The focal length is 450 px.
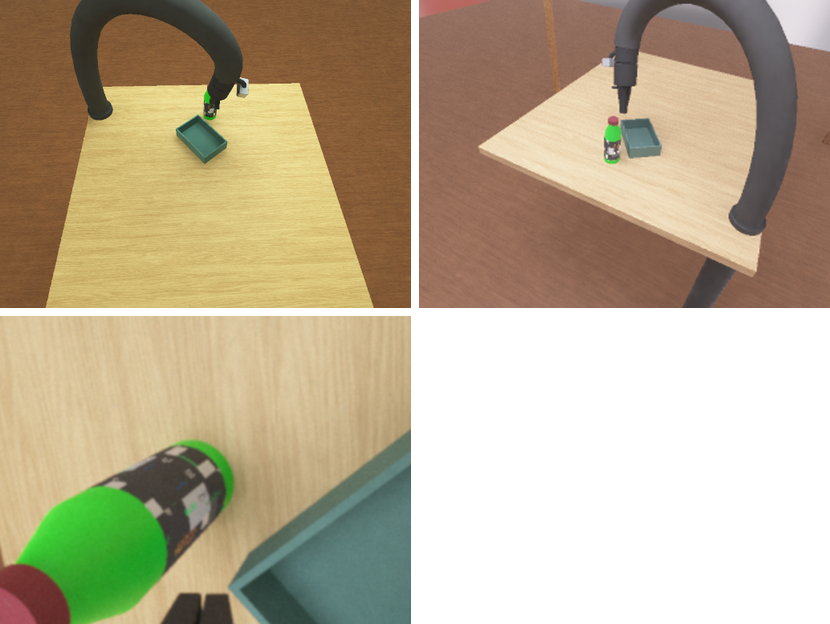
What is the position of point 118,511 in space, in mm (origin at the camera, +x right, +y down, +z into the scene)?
(-32, 15, 170)

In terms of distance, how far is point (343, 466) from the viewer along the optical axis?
0.24 m

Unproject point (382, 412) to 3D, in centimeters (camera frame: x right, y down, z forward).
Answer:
(9.0, -2.9, 22.2)

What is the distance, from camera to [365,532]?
23.9 centimetres

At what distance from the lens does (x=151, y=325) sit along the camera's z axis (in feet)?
0.84

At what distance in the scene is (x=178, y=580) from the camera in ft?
0.97

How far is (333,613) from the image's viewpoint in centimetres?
26.0

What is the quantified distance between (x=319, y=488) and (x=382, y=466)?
5.0cm

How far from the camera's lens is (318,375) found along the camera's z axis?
9.01 inches

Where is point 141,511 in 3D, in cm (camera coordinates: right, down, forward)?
(-2.5, 1.6, 17.8)

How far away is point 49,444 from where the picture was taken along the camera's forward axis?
0.997ft

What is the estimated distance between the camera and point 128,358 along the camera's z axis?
0.27m

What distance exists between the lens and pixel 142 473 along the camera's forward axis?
202 millimetres
